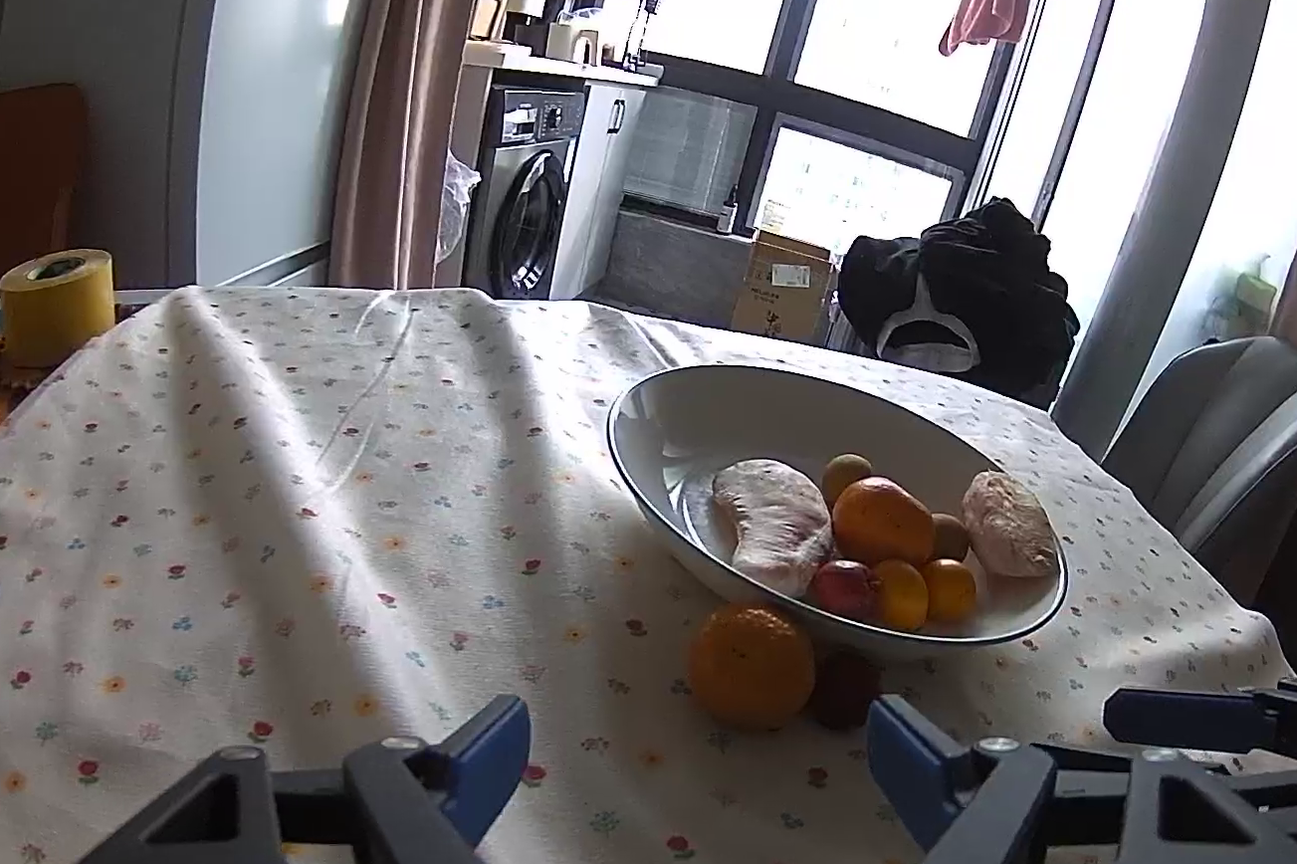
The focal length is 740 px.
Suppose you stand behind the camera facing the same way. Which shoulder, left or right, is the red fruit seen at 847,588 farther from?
left
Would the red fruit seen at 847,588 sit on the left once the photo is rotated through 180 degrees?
yes
